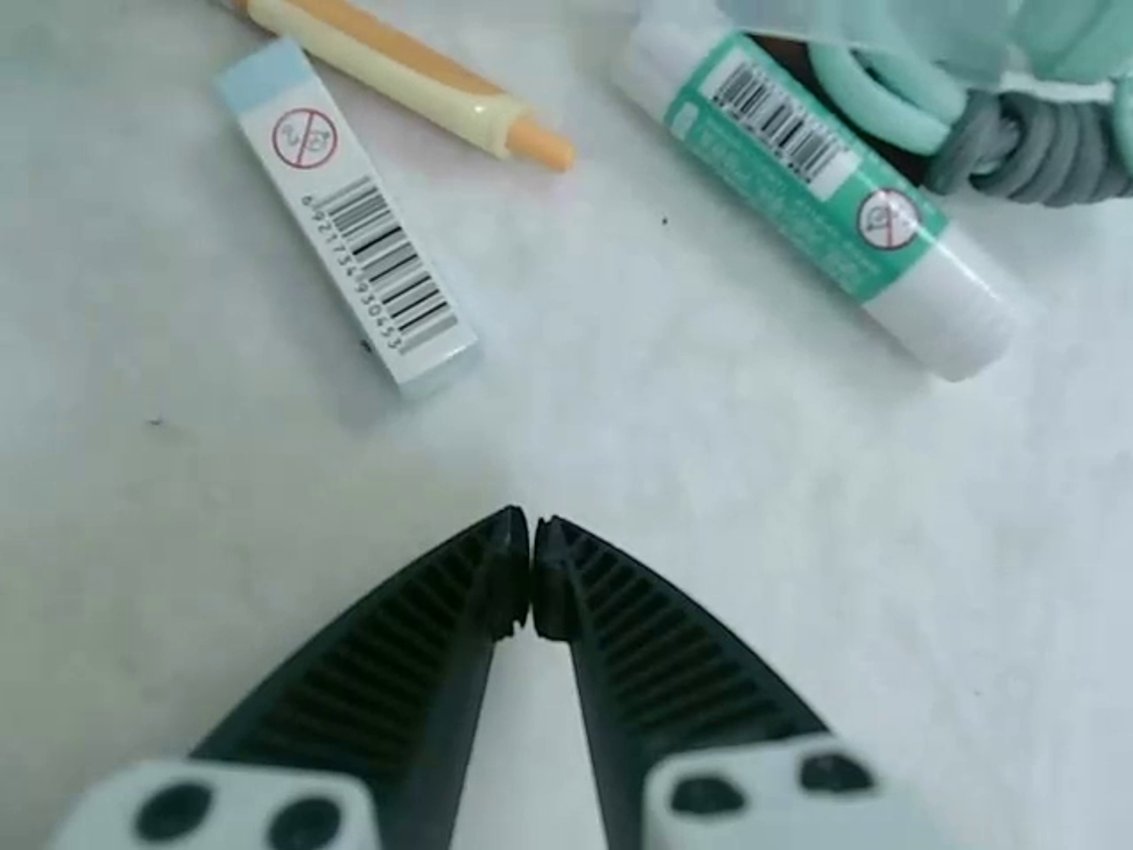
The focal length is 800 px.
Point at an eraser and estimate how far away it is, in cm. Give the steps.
Location: (346, 231)
Edge pixels: (305, 236), (385, 189)
Span in the image = √((385 − 305)² + (236 − 189)²) = 93 px
Actual span ≈ 1.5 cm
Distance = focal length × actual span ÷ span in the image = 800 × 1.5 ÷ 93 = 12.9 cm
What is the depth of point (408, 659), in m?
0.10
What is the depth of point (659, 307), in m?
0.14
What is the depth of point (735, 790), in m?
0.07
